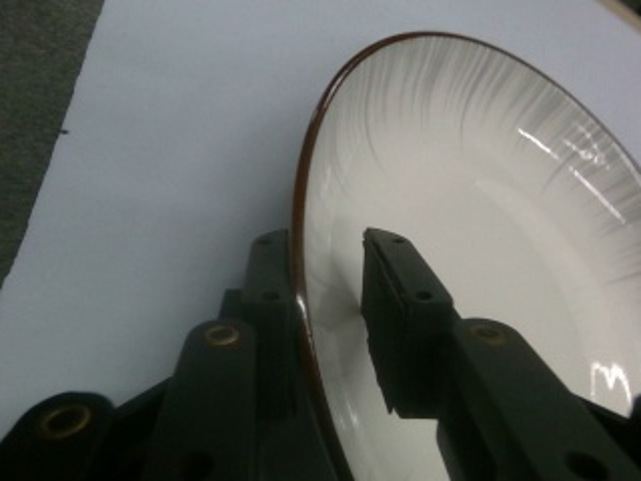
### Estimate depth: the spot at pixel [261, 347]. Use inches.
2.7 inches

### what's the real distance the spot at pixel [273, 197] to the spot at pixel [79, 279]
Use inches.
1.9 inches

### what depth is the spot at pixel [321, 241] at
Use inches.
4.0 inches

